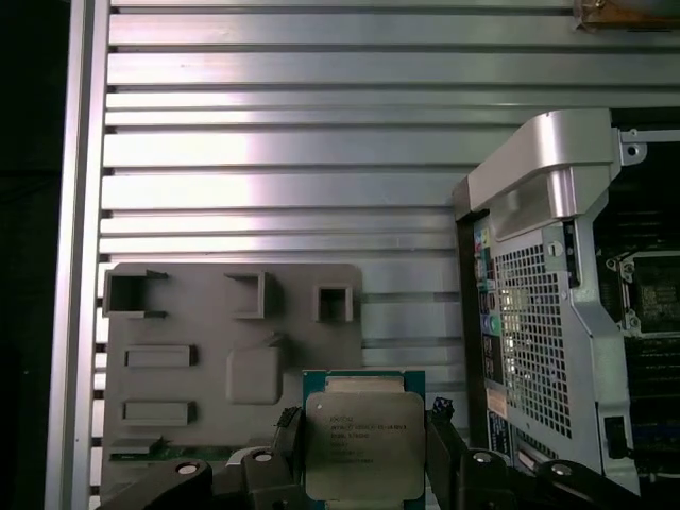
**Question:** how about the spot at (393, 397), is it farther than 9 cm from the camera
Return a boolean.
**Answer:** True

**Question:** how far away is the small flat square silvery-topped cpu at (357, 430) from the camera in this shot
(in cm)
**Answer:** 14.9 cm

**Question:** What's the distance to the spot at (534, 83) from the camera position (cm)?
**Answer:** 40.1 cm

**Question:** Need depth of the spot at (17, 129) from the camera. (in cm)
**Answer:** 122.6 cm

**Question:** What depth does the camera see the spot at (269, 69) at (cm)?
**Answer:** 39.5 cm

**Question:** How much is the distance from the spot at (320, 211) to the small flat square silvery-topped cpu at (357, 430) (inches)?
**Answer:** 10.2 in

